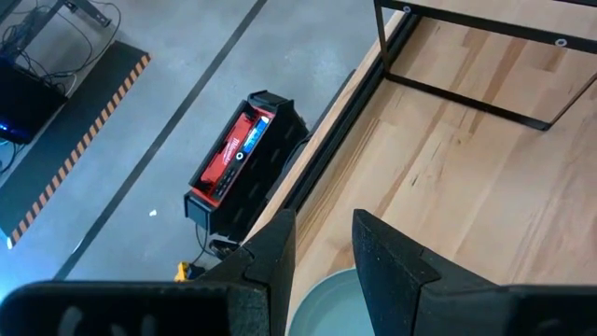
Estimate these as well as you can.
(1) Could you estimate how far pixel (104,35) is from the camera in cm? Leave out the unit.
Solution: 240
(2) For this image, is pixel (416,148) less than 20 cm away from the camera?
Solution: nope
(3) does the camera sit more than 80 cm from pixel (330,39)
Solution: yep
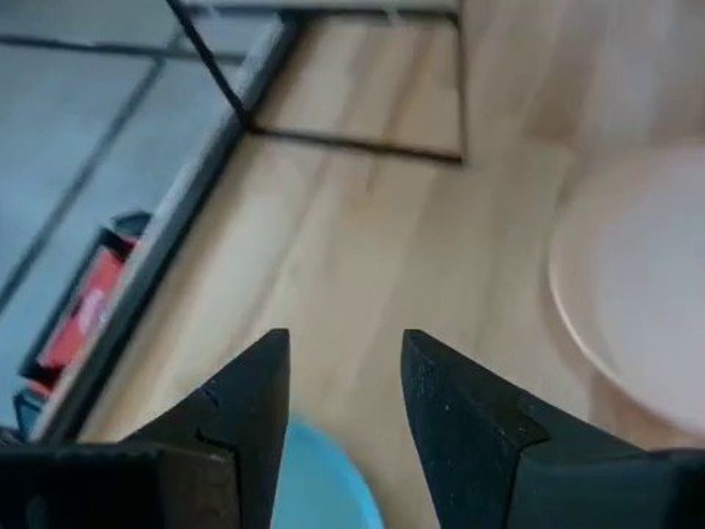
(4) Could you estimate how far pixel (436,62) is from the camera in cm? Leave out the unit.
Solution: 44
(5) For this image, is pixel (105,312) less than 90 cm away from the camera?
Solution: yep
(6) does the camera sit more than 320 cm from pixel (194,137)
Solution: nope
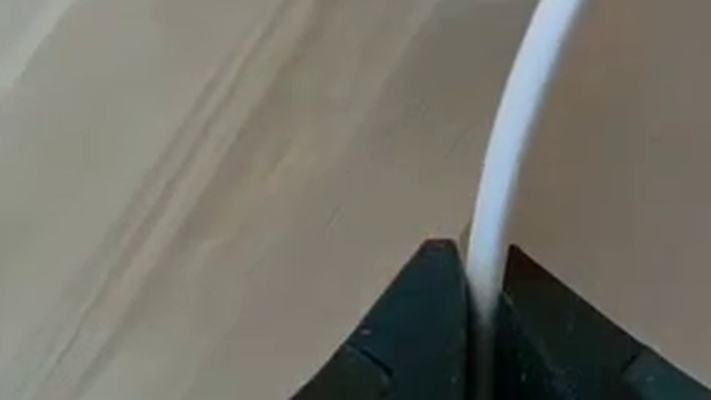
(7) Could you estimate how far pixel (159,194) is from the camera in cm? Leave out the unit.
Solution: 24
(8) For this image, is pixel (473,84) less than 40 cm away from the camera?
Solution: yep
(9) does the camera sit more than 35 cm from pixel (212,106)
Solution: nope
